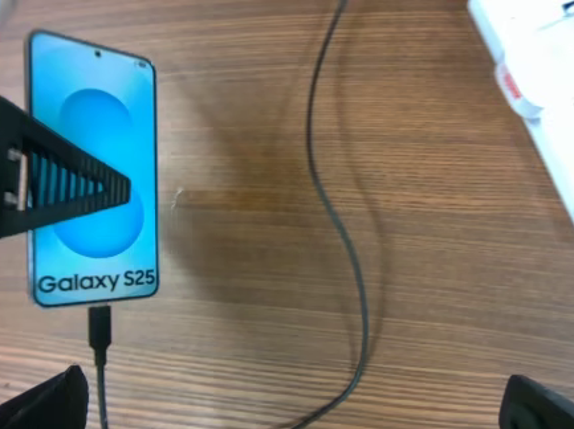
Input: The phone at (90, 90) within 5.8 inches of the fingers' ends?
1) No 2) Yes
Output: 1) No
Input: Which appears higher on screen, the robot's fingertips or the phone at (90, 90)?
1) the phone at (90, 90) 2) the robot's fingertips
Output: 1) the phone at (90, 90)
